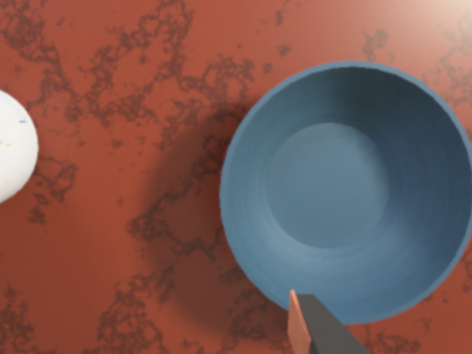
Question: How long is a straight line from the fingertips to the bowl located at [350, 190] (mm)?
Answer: 224

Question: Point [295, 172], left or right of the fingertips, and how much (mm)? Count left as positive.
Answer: -80

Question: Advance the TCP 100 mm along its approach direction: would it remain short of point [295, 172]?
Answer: Yes

